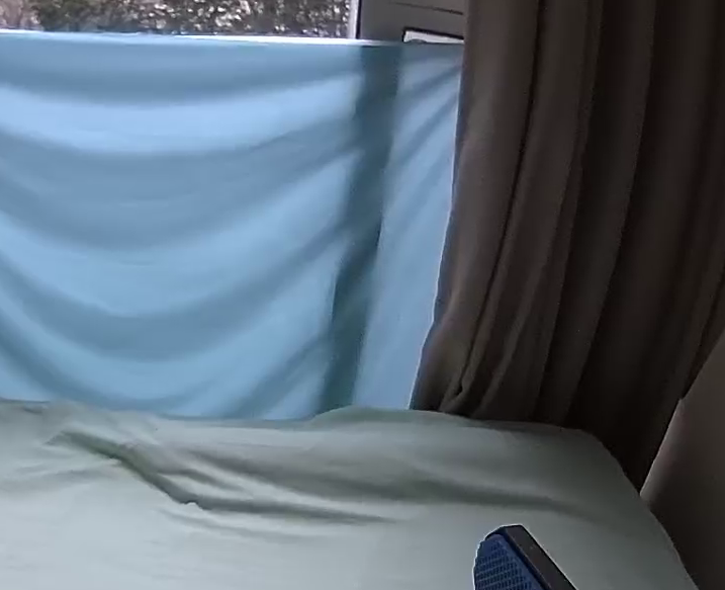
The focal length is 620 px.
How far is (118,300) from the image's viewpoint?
104.2cm

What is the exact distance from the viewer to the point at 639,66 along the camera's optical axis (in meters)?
0.849

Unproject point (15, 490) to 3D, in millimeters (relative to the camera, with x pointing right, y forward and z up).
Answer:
(-490, 749, -278)

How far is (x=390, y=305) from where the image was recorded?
112.3 cm

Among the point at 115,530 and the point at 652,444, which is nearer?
the point at 115,530

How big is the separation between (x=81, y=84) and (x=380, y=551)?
88.4 centimetres

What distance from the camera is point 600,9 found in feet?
2.663

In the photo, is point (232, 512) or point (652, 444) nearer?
point (232, 512)

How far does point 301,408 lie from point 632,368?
641 millimetres

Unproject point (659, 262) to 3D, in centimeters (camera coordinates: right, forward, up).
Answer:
(51.1, 96.3, 6.6)

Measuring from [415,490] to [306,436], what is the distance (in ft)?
0.619

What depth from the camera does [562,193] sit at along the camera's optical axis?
0.880 metres

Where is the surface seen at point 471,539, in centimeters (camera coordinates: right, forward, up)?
(17.8, 86.7, -35.6)

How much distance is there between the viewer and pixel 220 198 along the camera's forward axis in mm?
1029

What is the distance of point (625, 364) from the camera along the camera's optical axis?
104.7 cm

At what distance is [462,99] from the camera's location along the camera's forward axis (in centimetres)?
88.6

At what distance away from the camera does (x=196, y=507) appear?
80.5 centimetres

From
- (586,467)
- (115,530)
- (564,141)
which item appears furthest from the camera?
(586,467)

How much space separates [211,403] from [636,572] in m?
0.827

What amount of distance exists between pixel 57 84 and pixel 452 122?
67.3cm

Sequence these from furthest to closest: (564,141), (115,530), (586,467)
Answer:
(586,467)
(564,141)
(115,530)

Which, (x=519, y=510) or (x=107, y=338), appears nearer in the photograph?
(x=519, y=510)

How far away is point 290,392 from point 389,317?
0.241 metres
